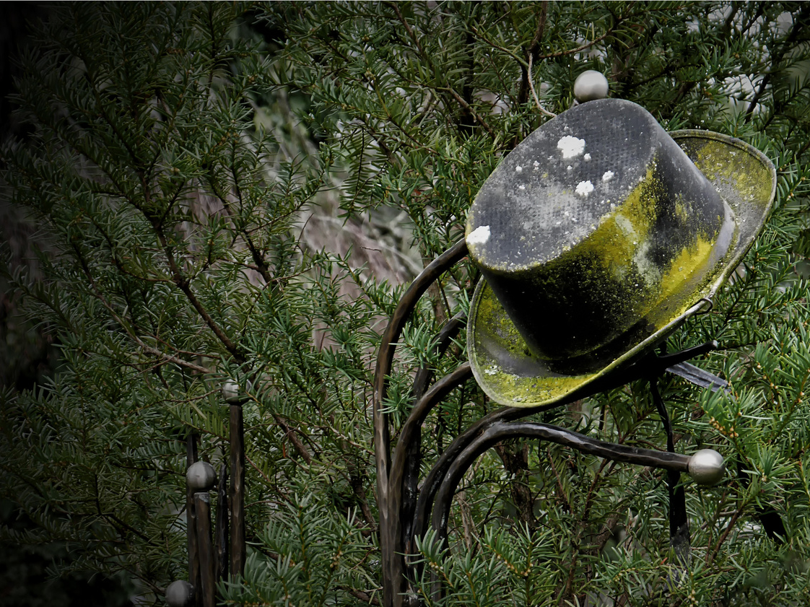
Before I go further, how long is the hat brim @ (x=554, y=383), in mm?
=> about 315 mm
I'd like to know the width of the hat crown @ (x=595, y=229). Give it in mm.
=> about 177 mm
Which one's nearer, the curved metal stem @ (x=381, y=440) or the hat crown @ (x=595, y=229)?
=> the hat crown
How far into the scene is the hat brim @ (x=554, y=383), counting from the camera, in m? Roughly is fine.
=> about 0.85 m
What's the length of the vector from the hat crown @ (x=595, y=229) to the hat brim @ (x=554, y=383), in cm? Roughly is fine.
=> about 13 cm
